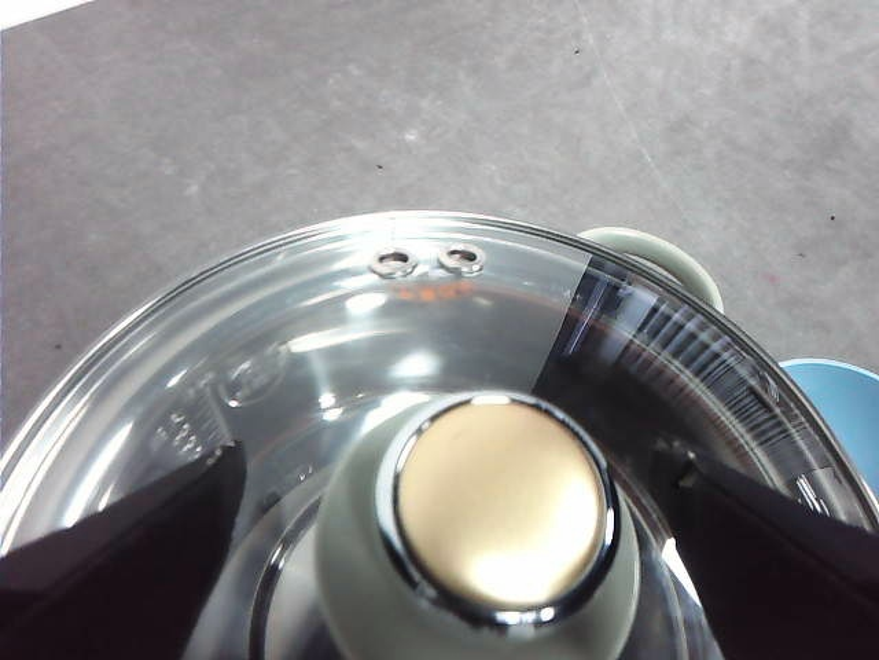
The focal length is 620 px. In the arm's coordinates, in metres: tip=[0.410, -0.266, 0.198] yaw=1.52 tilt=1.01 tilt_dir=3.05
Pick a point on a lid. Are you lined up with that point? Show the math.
Lid: pixel (337, 326)
Going straight down, the gripper lands at: (449, 456)
Offset right in the image ≈ -0.036 m
Offset up in the image ≈ 0.073 m
Image right, in the arm's axes = (cos(yaw), sin(yaw)) = (cos(1.52), sin(1.52)) = (0.051, 0.999)
Image up, in the arm's axes = (-sin(yaw), cos(yaw)) = (-0.999, 0.051)
Move = offset right × image right + offset up × image up = -0.036 × (0.051, 0.999) + 0.073 × (-0.999, 0.051) = (-0.075, -0.032) m
New position = tip + move = (0.410, -0.266) + (-0.075, -0.032) = (0.335, -0.298) m
Length of the move = √((-0.075)² + (-0.032)²) = 0.082 m
Lined up (within 0.02 m)? 0.082 ≥ 0.02, so no
